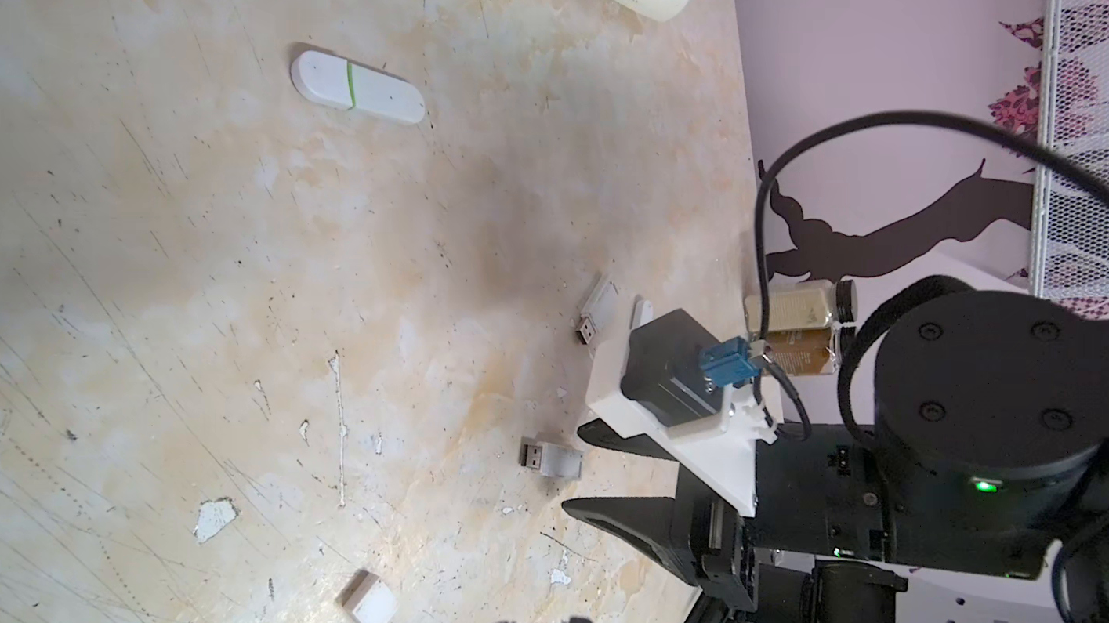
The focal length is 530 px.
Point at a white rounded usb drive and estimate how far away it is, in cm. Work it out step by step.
Pixel: (333, 81)
Opposite edges: (291, 67), (425, 112)
Apparent size = sqrt((425 - 291)^2 + (112 - 67)^2) = 141 px
Actual size ≈ 6.0 cm
Distance from the camera = focal length * actual size / apparent size = 530 * 6.0 / 141 = 22.6 cm
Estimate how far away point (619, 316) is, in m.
0.387
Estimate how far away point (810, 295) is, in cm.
56.5
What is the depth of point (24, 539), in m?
0.140
